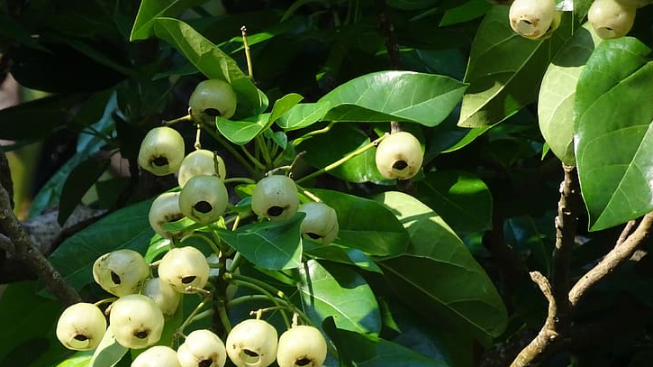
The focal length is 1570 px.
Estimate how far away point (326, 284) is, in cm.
84.1
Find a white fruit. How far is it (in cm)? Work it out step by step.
Position in the image: (121, 271)
Opposite edges: (93, 274), (149, 269)
Size in the image = √((149 − 93)² + (274 − 269)²) = 56 px
Physical size ≈ 2.8 cm
Distance = focal length × physical size ÷ size in the image = 1570 × 2.8 ÷ 56 = 78.5 cm
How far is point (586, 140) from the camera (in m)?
0.739
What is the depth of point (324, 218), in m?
0.781
